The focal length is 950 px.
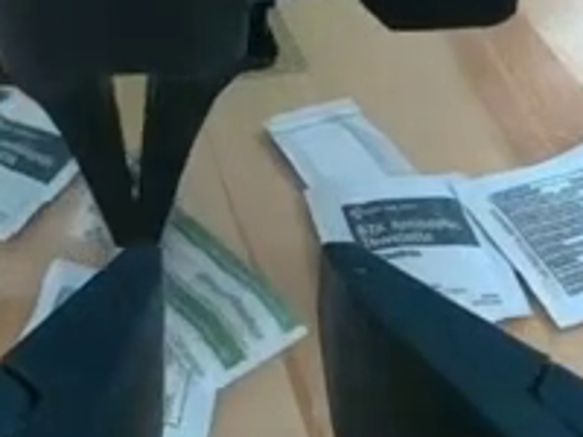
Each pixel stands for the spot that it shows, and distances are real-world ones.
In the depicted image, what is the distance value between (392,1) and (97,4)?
8.6 cm

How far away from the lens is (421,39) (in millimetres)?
365

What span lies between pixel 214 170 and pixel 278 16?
9.2 centimetres

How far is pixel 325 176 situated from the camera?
0.308 metres

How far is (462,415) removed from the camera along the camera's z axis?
0.236 ft

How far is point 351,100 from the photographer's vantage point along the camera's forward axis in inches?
13.32

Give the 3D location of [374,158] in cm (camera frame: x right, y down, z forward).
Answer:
(2.6, -2.0, 31.6)

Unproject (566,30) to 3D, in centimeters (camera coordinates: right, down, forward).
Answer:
(10.4, -7.3, 37.4)

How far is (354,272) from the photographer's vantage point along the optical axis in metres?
0.099

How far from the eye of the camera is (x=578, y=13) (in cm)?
38.2

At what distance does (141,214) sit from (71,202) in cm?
4.7

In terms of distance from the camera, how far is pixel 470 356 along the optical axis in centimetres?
8.0

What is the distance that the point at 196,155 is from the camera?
313 mm

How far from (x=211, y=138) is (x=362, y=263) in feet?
0.730

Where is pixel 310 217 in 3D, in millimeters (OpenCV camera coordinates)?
(5, -1, 297)

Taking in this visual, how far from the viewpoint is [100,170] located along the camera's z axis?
251mm
